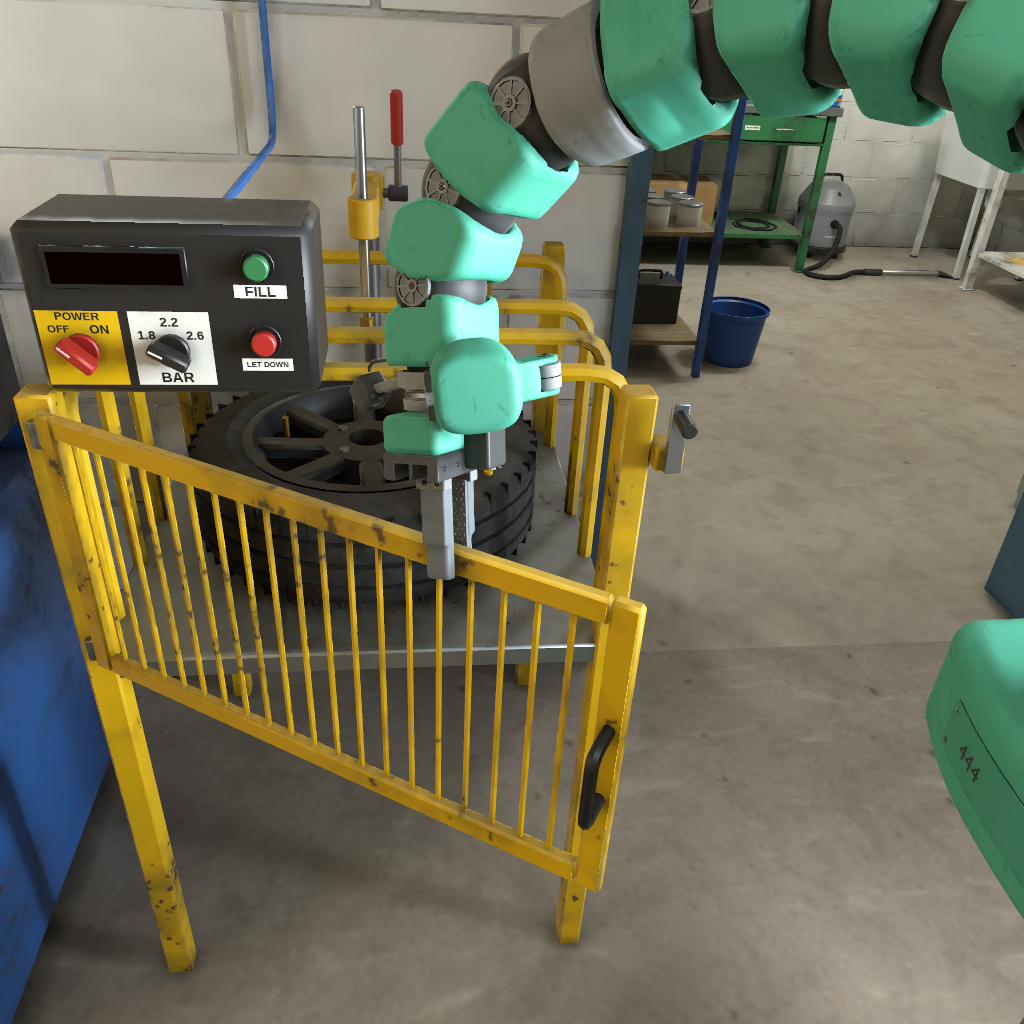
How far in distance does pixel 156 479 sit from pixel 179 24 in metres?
0.708

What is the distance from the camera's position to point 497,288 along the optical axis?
160.6 centimetres

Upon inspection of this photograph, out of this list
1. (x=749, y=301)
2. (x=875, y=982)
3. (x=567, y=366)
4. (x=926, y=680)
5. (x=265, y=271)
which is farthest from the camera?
(x=749, y=301)

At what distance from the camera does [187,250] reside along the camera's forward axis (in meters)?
0.812

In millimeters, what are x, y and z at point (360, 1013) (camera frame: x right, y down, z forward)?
(-235, 779, 1342)

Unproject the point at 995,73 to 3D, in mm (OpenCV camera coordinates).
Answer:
(213, -193, 381)

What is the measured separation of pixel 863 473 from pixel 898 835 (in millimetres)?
1575

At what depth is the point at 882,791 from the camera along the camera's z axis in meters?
1.773

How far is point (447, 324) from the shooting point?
61.7cm

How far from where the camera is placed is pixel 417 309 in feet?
2.054

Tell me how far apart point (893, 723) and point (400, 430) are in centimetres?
170.2

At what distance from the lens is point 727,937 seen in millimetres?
1481

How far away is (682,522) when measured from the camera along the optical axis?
264.4 cm

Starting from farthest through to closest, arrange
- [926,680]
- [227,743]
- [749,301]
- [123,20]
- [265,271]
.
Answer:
[749,301] > [926,680] > [227,743] > [123,20] > [265,271]

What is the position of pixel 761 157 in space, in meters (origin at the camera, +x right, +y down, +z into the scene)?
(1.565, -2.224, 5.419)

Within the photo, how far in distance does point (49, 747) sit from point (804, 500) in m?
2.236

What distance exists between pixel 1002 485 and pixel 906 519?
0.502 m

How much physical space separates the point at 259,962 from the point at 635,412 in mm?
1101

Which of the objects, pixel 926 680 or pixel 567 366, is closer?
pixel 567 366

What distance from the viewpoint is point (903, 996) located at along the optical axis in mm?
1407

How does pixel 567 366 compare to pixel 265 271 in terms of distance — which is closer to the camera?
pixel 265 271

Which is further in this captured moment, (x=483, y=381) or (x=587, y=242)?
(x=587, y=242)

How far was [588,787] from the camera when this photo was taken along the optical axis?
67.8cm
